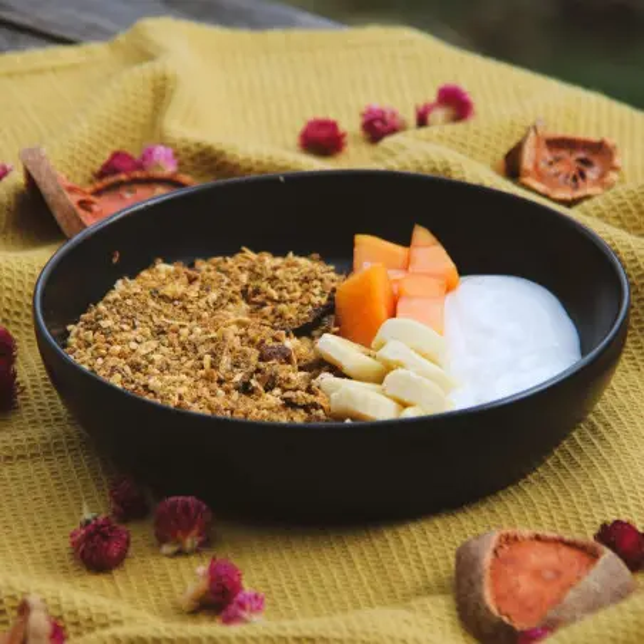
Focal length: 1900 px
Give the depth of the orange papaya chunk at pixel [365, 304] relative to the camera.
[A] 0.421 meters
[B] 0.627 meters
B
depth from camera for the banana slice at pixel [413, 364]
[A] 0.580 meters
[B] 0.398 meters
A
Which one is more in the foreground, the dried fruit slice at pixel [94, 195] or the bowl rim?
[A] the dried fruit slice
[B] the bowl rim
B
